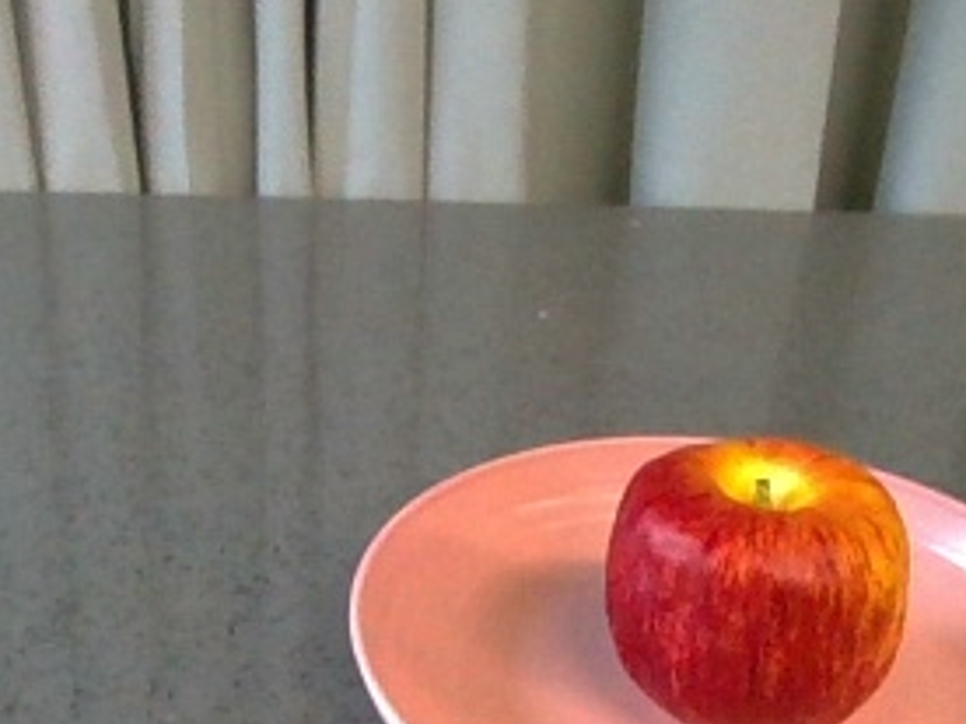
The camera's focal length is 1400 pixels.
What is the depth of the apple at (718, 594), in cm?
31.1
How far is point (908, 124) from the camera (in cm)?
71.4
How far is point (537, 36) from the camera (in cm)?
69.4
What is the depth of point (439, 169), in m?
0.722
